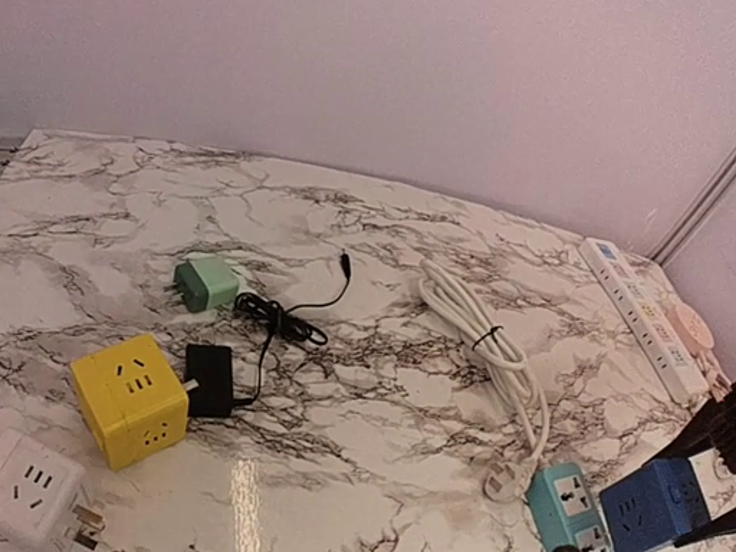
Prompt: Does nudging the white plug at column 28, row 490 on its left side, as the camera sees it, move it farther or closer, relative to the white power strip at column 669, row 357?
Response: closer

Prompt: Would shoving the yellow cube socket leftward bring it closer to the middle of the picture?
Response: no

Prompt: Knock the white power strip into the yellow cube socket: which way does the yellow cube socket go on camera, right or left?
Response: left

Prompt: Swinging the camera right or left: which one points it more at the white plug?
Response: left

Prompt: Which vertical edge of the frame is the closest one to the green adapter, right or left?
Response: left

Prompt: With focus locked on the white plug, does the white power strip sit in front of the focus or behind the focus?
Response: behind the focus

